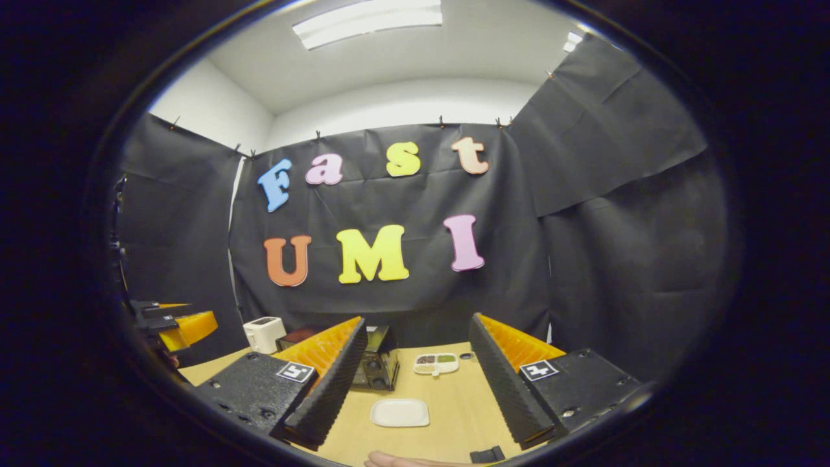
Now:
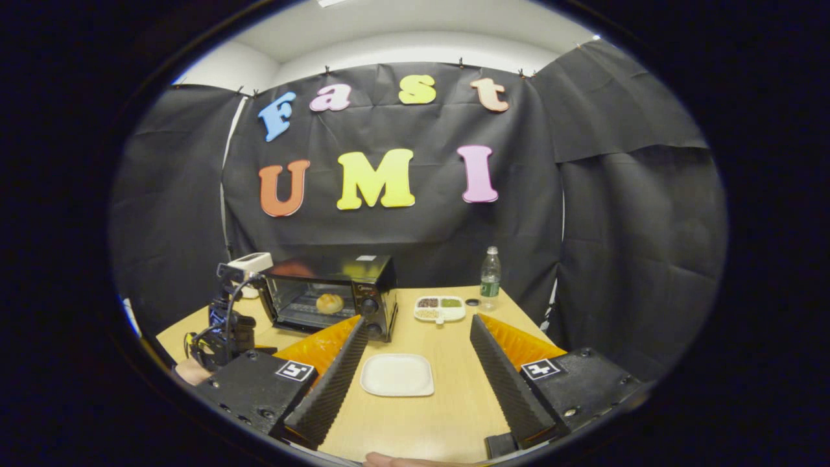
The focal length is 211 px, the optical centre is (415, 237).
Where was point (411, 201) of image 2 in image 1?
[405, 274]
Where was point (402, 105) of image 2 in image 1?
[390, 178]
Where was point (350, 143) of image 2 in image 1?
[346, 219]
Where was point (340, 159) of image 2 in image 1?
[338, 236]
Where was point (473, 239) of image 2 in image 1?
[465, 301]
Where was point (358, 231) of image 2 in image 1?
[360, 302]
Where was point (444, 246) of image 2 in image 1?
[439, 310]
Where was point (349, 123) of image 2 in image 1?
[343, 198]
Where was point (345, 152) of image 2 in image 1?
[342, 229]
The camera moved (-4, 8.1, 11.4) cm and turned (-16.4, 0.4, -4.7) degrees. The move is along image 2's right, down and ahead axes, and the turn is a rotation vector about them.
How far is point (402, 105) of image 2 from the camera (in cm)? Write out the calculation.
Same point in image 1: (390, 178)
Lens distortion: too large to triangulate
Depth by eye ≈ 91.4 cm
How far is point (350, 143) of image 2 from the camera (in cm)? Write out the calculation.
Same point in image 1: (346, 219)
Lens distortion: too large to triangulate
Depth by eye ≈ 92.5 cm
